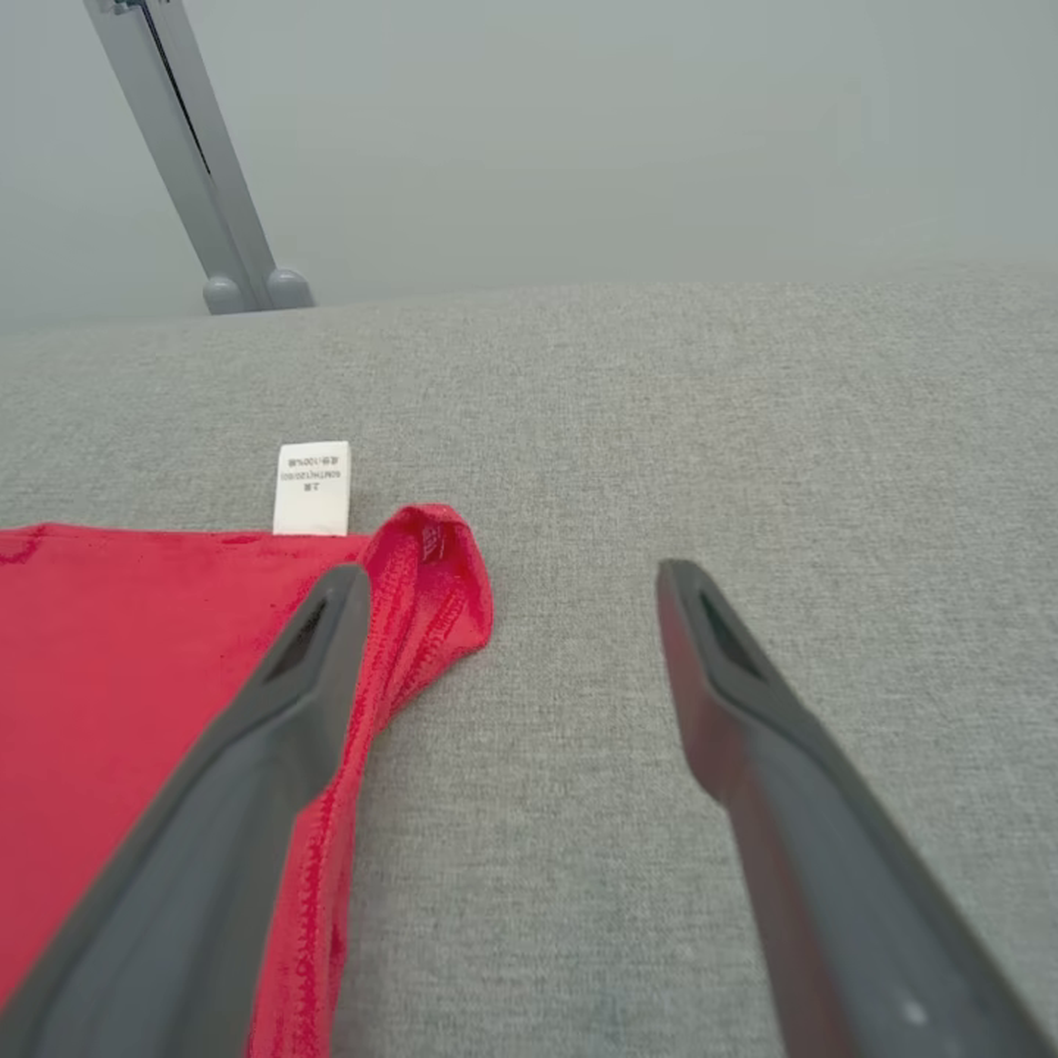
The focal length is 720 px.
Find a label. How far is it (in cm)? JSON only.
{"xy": [312, 465], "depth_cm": 25.9}
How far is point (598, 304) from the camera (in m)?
0.37
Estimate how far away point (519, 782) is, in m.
0.19
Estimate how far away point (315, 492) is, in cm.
25.2
